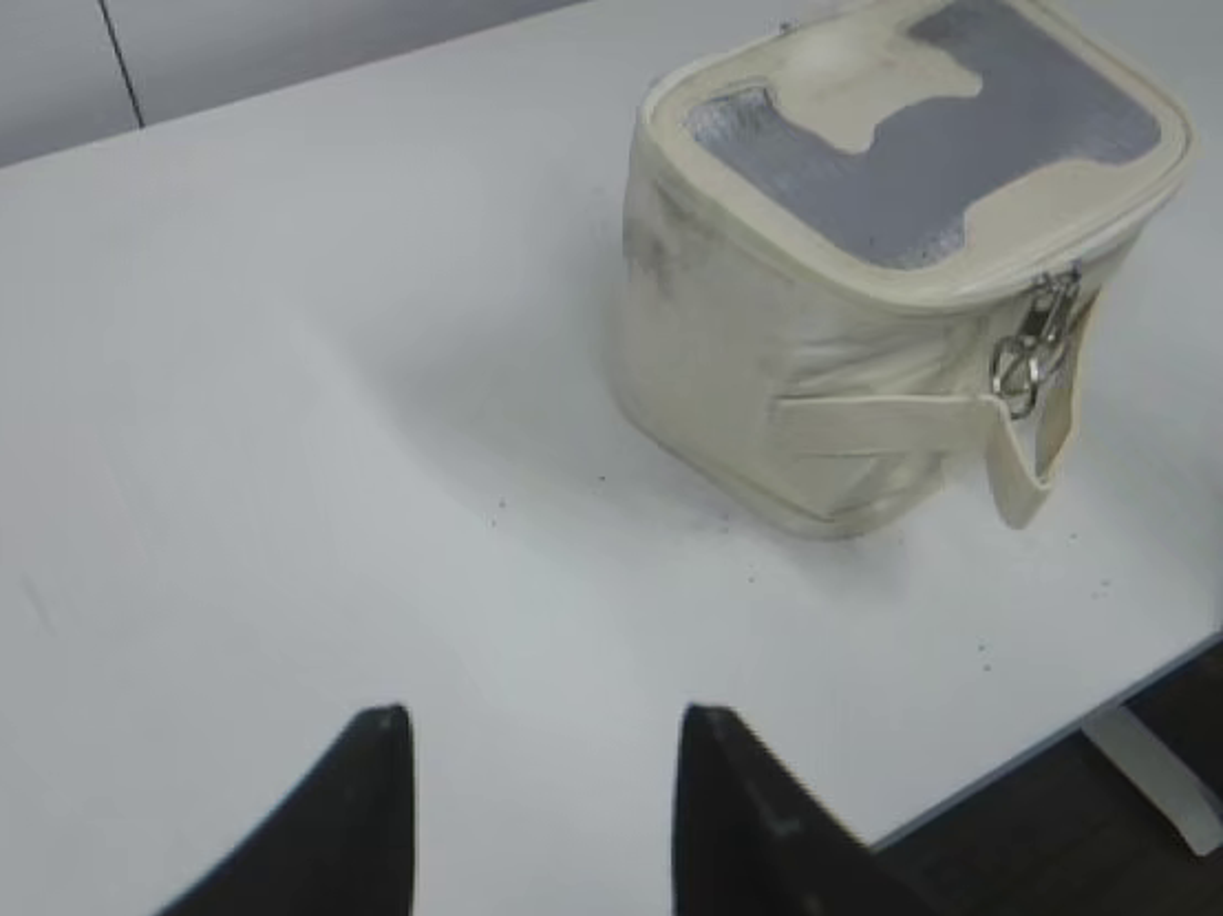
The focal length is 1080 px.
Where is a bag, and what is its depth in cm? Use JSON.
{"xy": [762, 376], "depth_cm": 39.2}
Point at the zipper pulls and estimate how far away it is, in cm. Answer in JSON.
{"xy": [1027, 354], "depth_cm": 37.9}
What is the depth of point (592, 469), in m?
0.473
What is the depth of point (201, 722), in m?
0.396
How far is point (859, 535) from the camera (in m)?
0.445
